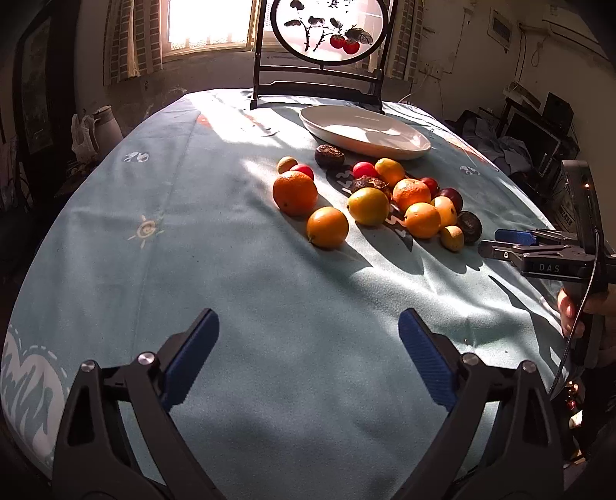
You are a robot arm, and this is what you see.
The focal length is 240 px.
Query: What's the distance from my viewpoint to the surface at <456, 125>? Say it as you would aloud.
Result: One hundred eight centimetres.
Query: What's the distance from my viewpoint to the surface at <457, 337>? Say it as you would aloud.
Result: Fifteen centimetres.
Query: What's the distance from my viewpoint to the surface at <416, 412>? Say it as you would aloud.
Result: Eleven centimetres.
